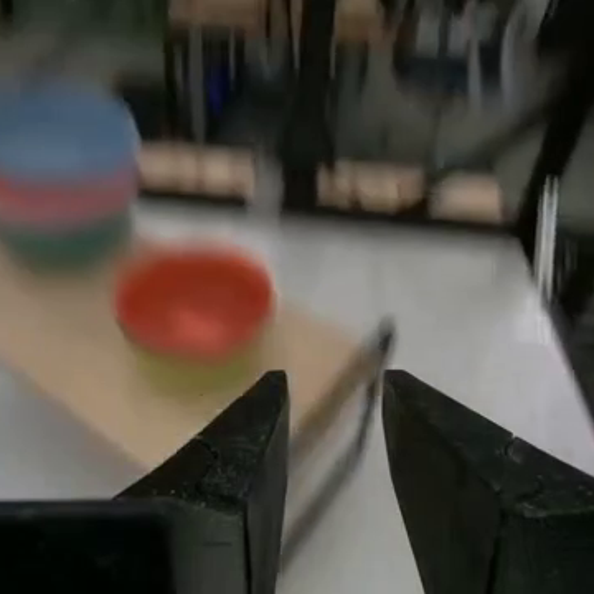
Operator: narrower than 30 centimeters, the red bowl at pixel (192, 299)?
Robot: Yes
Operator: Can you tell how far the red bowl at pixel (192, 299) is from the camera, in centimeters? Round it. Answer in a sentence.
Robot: Along the camera's viewing axis, the red bowl at pixel (192, 299) is 43 centimeters out.
